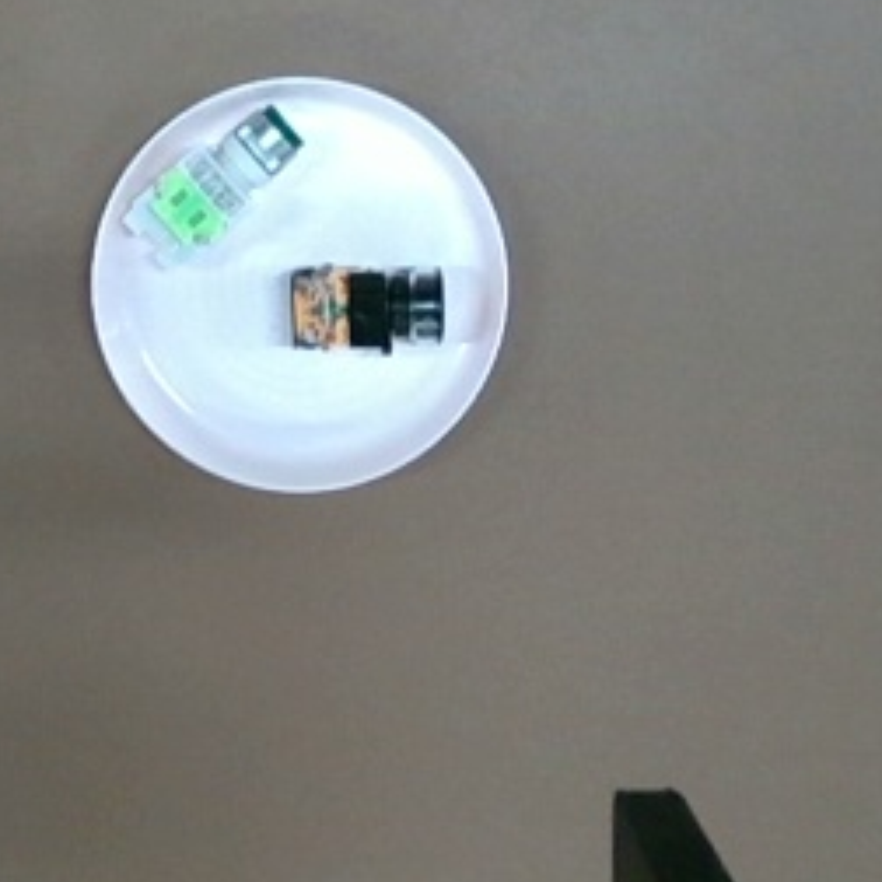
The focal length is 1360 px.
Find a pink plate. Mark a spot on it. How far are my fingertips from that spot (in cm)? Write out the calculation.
Where the fingertips would meet: pixel (212, 820), depth ≈ 16.4 cm
Pink plate: pixel (229, 407), depth ≈ 62.5 cm
Forward = object depth − fingertip depth = 62.5 − 16.4 = 46.1 cm
Right of the fingertips ≈ -2.3 cm
Down from the fingertips ≈ -2.3 cm
Distance = √(forward² + right² + down²) = √(46.1² + (-2.3)² + (-2.3)²) = 46.2 cm
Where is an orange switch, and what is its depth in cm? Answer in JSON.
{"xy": [365, 313], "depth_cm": 59.0}
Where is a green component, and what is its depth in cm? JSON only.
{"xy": [194, 215], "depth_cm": 58.5}
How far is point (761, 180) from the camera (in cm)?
60.5
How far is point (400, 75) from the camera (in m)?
0.60
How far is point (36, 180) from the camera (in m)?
0.61
